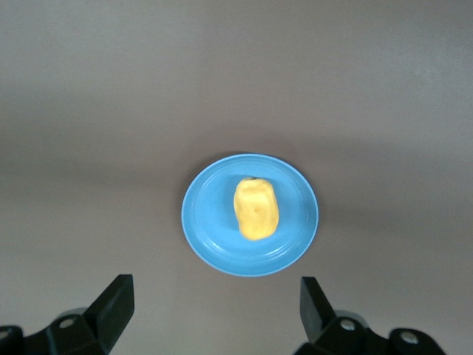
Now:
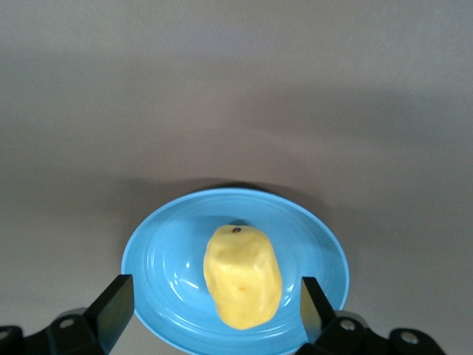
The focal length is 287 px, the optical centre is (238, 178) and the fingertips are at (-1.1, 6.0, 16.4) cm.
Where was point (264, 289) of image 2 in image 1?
[269, 211]
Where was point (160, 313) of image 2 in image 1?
[197, 236]
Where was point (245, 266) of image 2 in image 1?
[258, 196]
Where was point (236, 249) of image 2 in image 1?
[253, 187]
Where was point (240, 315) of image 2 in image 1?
[254, 228]
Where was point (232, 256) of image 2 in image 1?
[251, 191]
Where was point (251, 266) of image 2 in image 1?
[262, 196]
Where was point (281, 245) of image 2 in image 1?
[279, 194]
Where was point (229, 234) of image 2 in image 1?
[249, 180]
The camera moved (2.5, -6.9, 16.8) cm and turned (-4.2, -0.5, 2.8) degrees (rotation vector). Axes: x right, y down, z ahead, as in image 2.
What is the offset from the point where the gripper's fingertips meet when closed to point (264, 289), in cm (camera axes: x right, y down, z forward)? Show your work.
Match in image 1: (269, 211)
Lens distortion: small
With the camera's turn undone = (269, 211) rotated by (4.2, 0.5, -2.8) degrees = (272, 188)
Shift in y = 188 - 289 = -101 px
Pixels from centre = 188 - 178 = 10 px
Depth = (focal length × move down - pixels from centre × move ahead) / shift = (287 × (-6.9) - 10 × 16.8) / (-101) = (-1980.3 - 168) / (-101) = -2148.3 / (-101) = 21.3 cm
Right of the camera = (x - centre x) × depth / focal length = (264 - 238) × 21.3 / 287 = 1.9 cm
Down from the camera = (y - centre y) × depth / focal length = (289 - 178) × 21.3 / 287 = 8.2 cm
From the fingertips = (right, down, depth) - fingertips = (1.9, 8.2, 21.3) - (-1.1, 6.0, 16.4) = (3.0, 2.2, 4.9) cm
Is that point where the fingertips would close? no
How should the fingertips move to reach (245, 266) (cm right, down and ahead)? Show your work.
Match in image 1: (258, 196)
Lens distortion: small
With the camera's turn undone = (258, 196) rotated by (4.2, 0.5, -2.8) degrees = (261, 174)
Shift in y = 174 - 266 = -92 px
Pixels from centre = 174 - 178 = -4 px
Depth = (focal length × move down - pixels from centre × move ahead) / shift = (287 × (-6.9) - (-4) × 16.8) / (-92) = (-1980.3 - (-67.2)) / (-92) = -1913.1 / (-92) = 20.8 cm
Right of the camera = (x - centre x) × depth / focal length = (245 - 238) × 20.8 / 287 = 0.5 cm
Down from the camera = (y - centre y) × depth / focal length = (266 - 178) × 20.8 / 287 = 6.4 cm
From the fingertips = (right, down, depth) - fingertips = (0.5, 6.4, 20.8) - (-1.1, 6.0, 16.4) = (1.6, 0.4, 4.4) cm
Is that point where the fingertips would close? no
